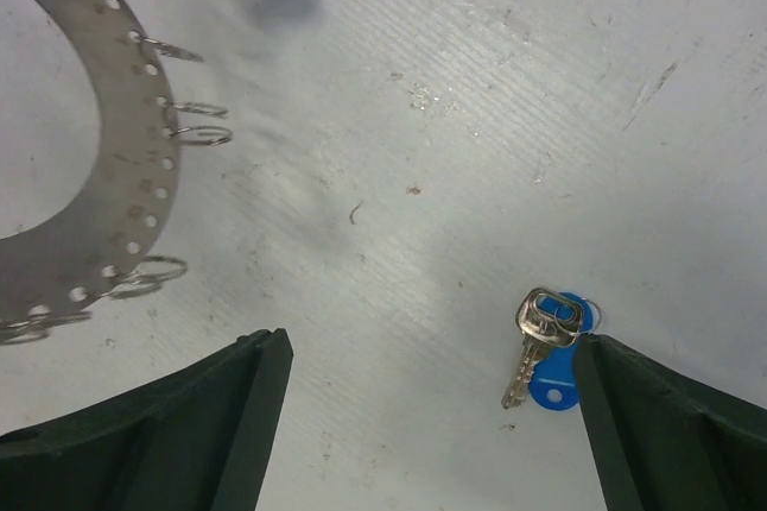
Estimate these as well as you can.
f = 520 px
fingertip-to-blue tag at (553,383) lateral offset: right: 4.9 centimeters
the key at (550,329) left or right of hand: right
the blue tag at (553,383) approach depth from the fingertips: 2.1 centimeters
TCP to the key at (550,329) along tool axis: 3.5 centimeters
